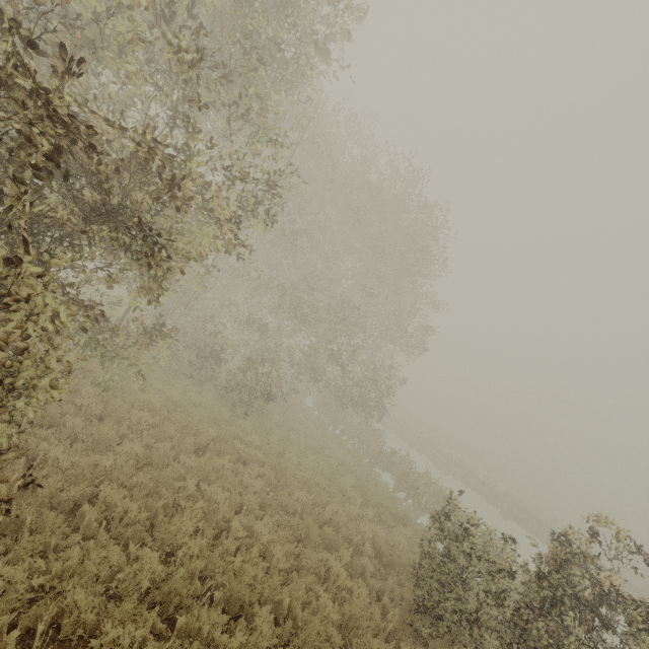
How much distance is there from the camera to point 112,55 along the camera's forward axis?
349 cm

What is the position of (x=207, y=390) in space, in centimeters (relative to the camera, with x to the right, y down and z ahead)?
(-483, 274, 1338)

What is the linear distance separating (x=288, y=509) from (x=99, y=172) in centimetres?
851

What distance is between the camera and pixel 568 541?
6.86 metres

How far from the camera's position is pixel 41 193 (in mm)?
3799

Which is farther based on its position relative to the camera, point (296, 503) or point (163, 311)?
point (163, 311)

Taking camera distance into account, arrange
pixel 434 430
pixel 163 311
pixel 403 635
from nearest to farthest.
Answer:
pixel 403 635
pixel 163 311
pixel 434 430

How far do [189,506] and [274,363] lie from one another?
9419 millimetres

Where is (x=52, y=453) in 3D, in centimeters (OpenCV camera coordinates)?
(-485, 231, 579)

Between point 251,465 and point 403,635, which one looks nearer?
point 403,635

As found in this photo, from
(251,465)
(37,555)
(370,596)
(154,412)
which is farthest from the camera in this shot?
(251,465)

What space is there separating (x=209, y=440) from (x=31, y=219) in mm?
8397

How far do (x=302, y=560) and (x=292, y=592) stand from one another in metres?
1.20

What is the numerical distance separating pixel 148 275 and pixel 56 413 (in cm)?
436

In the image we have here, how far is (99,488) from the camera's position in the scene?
575cm

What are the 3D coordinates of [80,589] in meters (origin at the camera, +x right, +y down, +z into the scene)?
(-3.04, 3.30, 4.04)

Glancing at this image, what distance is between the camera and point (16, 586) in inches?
146

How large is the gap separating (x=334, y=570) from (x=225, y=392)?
8.63 metres

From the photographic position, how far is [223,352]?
1499 centimetres

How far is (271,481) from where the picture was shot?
993 centimetres

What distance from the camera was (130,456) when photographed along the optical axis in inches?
275

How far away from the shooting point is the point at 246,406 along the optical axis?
13516 mm
